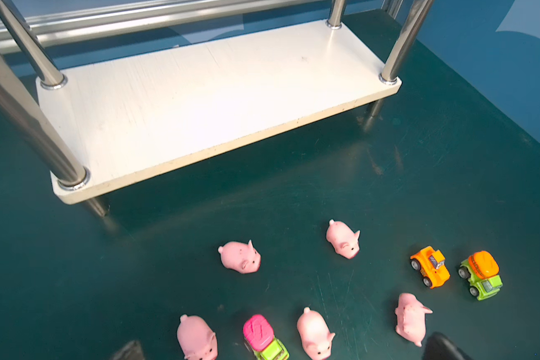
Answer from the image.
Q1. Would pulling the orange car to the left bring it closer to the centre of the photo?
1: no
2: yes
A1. 2

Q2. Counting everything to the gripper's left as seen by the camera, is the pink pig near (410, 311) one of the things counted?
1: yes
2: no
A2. 2

